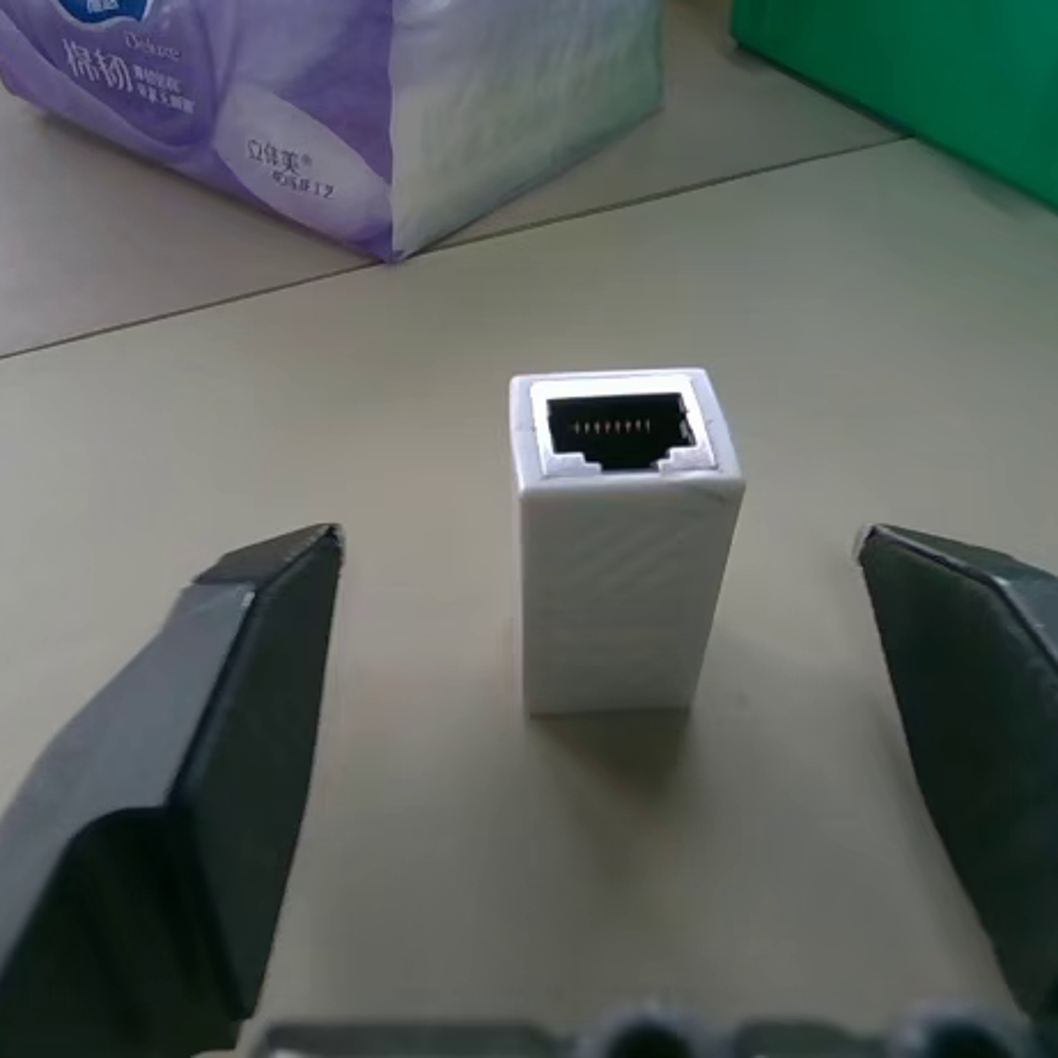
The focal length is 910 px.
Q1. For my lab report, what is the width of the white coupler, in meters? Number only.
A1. 0.020

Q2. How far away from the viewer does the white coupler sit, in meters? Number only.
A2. 0.086

